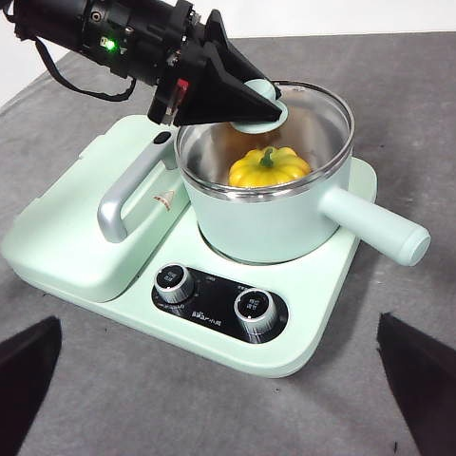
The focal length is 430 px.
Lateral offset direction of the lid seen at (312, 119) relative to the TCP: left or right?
right
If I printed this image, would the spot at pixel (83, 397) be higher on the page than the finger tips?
no
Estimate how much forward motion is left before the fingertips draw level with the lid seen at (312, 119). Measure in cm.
29.1 cm
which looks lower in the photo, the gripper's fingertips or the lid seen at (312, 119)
the gripper's fingertips
